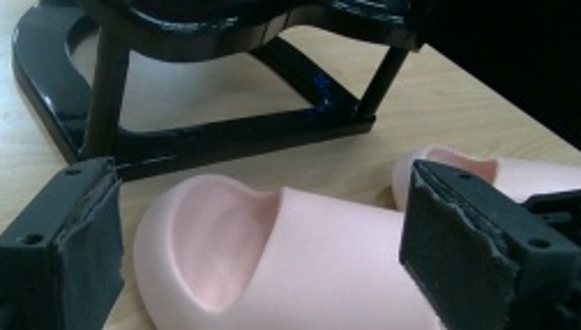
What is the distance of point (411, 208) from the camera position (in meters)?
0.113

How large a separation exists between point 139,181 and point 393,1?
0.745 feet

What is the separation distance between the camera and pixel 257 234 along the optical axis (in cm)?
23.2

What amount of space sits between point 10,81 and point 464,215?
0.319m

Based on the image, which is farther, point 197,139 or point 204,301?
point 197,139

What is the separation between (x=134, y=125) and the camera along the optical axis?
329mm

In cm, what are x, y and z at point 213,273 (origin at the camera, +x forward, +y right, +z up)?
(21.4, -3.4, -4.8)

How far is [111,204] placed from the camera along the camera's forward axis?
0.319 ft

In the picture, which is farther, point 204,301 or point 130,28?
point 130,28

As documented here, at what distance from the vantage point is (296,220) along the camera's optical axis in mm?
219

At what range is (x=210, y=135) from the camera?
335mm

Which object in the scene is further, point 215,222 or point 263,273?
point 215,222

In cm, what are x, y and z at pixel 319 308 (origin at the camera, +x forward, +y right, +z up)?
(19.2, 1.1, -5.5)

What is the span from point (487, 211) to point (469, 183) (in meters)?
0.013

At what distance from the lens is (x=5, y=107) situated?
296 millimetres

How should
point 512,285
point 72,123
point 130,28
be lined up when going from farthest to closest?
point 72,123, point 130,28, point 512,285

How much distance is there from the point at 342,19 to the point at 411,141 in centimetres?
17.1

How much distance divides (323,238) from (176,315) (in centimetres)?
7.0

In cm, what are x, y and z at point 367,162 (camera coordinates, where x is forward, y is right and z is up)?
(40.7, 6.0, 0.1)

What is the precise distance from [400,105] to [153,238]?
35.8 cm

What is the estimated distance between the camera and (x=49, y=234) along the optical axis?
2.81 inches

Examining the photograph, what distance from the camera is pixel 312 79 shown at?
46.0cm

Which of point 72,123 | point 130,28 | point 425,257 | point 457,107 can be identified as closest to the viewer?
point 425,257
